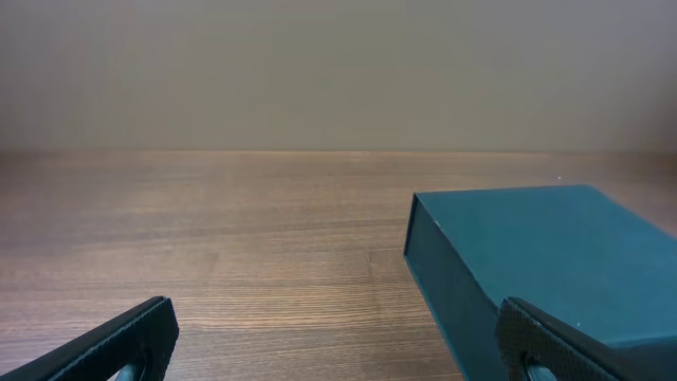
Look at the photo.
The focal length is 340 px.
How far away from the viewer does the plain beige wall at 339,75 sit? Roughly is fine. Answer in a sentence.
Answer: I'd say 0.57 m.
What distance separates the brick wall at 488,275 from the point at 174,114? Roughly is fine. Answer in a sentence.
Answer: I can't see the brick wall here.
Camera distance of the point at 286,66? Roughly is fine. Answer in a sentence.
Answer: It's roughly 0.55 m from the lens.
